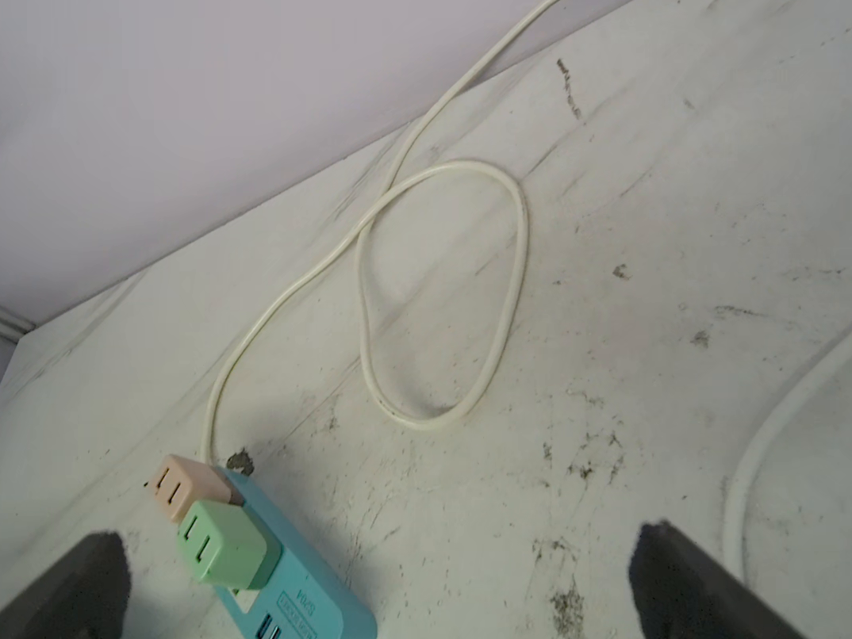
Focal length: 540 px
To point the jaws dead-on at the teal charger at (305, 627), how much should they move horizontally and vertically in the gripper frame?
Left: 3.3 cm, down: 20.6 cm.
How much more forward travel do the fingers need to be level with the teal charger at (305, 627)?
About 10.7 cm.
